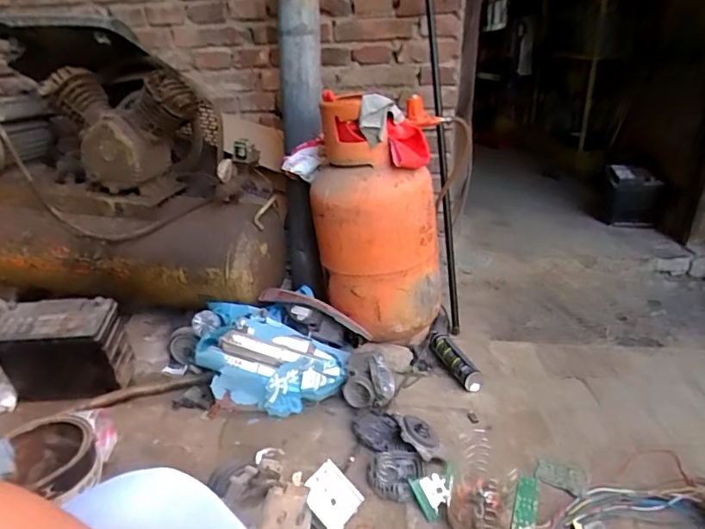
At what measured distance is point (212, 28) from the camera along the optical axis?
142.6cm

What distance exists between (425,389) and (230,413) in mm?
445

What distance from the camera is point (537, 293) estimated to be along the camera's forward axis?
1.529 metres

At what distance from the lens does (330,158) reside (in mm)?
1186

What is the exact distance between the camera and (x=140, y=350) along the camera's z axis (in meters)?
1.289

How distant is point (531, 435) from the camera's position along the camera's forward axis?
1018mm

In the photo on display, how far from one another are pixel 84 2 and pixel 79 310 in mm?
967

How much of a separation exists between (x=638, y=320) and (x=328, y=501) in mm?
1005

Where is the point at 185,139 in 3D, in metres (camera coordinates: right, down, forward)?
(-0.457, -0.344, 1.349)

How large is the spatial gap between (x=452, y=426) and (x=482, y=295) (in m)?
0.608

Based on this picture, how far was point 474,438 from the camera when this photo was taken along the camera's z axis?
2.733 ft

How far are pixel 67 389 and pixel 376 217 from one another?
0.784 meters

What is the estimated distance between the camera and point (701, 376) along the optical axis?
114.5 centimetres

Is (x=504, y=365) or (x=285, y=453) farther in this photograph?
(x=504, y=365)

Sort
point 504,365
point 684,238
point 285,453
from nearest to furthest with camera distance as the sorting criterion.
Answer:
point 285,453 → point 504,365 → point 684,238

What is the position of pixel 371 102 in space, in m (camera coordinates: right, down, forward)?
(0.043, -0.360, 1.095)

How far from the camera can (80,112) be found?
116.1 centimetres

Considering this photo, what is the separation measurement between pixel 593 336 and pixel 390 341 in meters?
0.545

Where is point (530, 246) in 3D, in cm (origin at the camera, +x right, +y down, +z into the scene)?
(59.4, -5.9, 164.3)

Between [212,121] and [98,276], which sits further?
[212,121]

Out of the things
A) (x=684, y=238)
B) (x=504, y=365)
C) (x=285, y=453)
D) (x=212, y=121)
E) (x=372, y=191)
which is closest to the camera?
(x=285, y=453)

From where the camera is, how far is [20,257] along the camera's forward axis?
1250 millimetres

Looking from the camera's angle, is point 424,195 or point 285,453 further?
point 424,195
